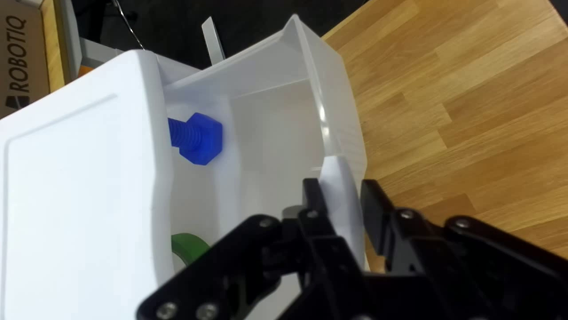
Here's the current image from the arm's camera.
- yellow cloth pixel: not in view
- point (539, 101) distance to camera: 35 centimeters
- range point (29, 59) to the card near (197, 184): not found
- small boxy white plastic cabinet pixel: (80, 191)
